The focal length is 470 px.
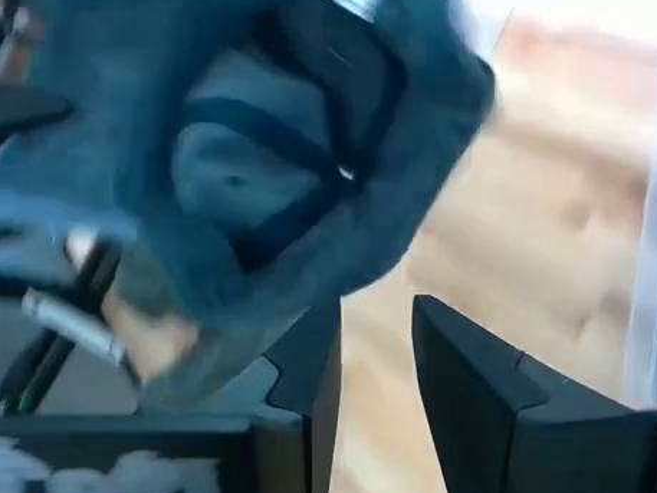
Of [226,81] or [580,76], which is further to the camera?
[580,76]

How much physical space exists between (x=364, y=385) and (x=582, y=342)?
0.197 meters

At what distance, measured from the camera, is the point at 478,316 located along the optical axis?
0.406 metres

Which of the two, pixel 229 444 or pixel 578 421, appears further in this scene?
pixel 578 421

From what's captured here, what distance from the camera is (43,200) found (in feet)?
0.780

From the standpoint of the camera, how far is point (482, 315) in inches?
15.92

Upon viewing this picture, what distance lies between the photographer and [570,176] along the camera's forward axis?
39.4 cm

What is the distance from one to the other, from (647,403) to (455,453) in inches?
12.83

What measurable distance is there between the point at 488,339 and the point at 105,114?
0.246 m

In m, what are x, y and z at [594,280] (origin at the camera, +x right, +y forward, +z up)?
(0.211, 0.362, -0.027)

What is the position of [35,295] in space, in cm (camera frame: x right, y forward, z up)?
(-41.3, 66.5, -6.9)

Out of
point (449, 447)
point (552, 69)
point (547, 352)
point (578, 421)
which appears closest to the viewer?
point (578, 421)

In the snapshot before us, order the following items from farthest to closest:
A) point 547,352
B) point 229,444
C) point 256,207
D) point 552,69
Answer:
point 552,69 → point 547,352 → point 256,207 → point 229,444

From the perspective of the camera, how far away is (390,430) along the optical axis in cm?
42.2

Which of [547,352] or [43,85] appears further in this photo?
[547,352]

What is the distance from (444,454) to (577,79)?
42.9cm

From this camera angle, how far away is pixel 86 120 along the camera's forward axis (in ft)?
0.845

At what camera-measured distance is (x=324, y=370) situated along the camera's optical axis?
0.070 metres

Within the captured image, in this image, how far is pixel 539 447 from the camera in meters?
0.053

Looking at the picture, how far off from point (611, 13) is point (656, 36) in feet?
0.155

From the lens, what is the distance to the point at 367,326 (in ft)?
1.524

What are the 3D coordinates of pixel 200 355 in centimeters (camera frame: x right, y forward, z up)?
(-13.8, 51.0, -11.8)

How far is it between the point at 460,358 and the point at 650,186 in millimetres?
371
